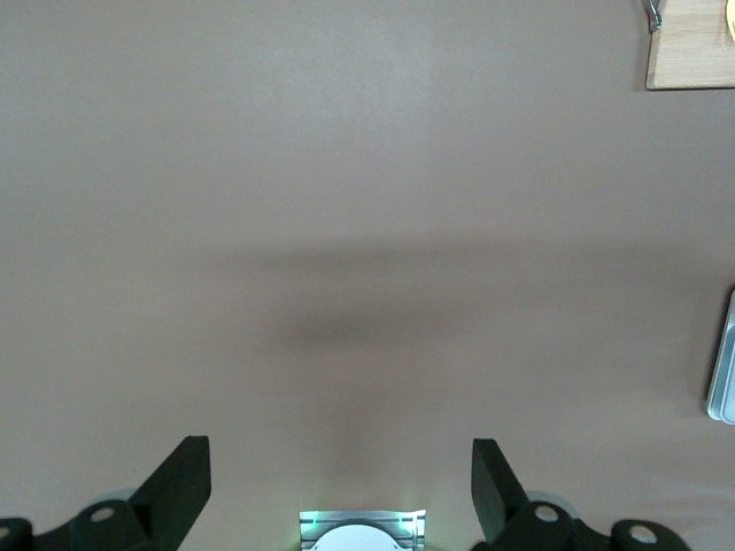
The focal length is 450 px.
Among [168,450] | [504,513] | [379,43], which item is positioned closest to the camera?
[504,513]

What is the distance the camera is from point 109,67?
0.502 m

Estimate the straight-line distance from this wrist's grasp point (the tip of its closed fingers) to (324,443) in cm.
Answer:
51.8

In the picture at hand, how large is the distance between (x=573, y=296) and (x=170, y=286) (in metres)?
0.529

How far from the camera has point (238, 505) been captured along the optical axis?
2.232ft

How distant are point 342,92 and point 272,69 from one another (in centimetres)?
8.3

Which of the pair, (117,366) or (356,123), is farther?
(117,366)

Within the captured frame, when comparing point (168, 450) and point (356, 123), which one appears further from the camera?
point (168, 450)

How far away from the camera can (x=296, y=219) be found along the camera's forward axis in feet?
1.817

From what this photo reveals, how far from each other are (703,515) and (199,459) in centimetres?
85.2

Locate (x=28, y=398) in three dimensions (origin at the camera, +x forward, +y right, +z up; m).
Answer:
(0.624, -0.485, -0.168)

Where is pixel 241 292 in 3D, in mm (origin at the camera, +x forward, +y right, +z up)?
(580, -169, -15)

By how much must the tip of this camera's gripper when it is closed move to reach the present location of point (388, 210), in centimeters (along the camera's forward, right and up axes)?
(38.7, 3.2, 14.9)

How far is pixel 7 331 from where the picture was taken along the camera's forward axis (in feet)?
1.949

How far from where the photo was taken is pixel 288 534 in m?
0.697

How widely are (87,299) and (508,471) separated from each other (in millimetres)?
615

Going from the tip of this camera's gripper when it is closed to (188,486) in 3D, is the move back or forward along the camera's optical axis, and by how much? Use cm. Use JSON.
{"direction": "back", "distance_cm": 3.1}

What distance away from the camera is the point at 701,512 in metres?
0.689

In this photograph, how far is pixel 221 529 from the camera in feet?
2.276

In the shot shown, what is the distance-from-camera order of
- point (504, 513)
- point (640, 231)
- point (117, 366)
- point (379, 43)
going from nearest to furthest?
point (504, 513) → point (379, 43) → point (640, 231) → point (117, 366)

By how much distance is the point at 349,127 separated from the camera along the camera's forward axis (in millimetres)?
523

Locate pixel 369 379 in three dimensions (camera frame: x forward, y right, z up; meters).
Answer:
(0.618, -0.003, -0.137)

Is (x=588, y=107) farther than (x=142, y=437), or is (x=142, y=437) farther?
(x=142, y=437)

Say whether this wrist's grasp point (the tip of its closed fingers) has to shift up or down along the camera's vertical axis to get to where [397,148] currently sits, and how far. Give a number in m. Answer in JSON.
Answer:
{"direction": "up", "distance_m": 0.219}

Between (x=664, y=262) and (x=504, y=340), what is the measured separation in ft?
0.746

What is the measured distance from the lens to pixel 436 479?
26.28 inches

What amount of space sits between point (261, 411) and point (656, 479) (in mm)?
602
